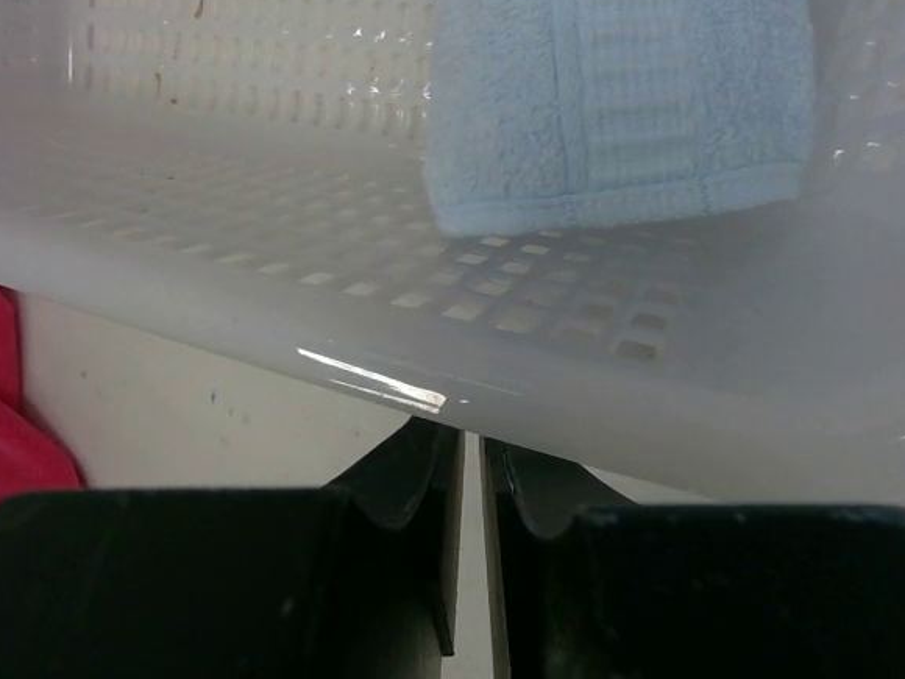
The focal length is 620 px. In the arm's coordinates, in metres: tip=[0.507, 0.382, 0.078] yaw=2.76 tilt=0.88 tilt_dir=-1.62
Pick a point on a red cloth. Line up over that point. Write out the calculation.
Red cloth: pixel (11, 459)
Spot straight below the gripper: (534, 359)
Error right in the image ≈ -0.242 m
Error up in the image ≈ -0.056 m
Image right, in the arm's axes = (cos(yaw), sin(yaw)) = (cos(2.76), sin(2.76)) = (-0.928, 0.372)
Image up, in the arm's axes = (-sin(yaw), cos(yaw)) = (-0.372, -0.928)
Move = error right · image right + error up · image up = -0.242 · (-0.928, 0.372) + (-0.056) · (-0.372, -0.928) = (0.245, -0.038) m
Goal = tip + move = (0.507, 0.382) + (0.245, -0.038) = (0.752, 0.344) m
Distance to move = √(0.245² + (-0.038)²) = 0.248 m
Lined up to begin with (within 0.02 m)? 0.248 ≥ 0.02, so no
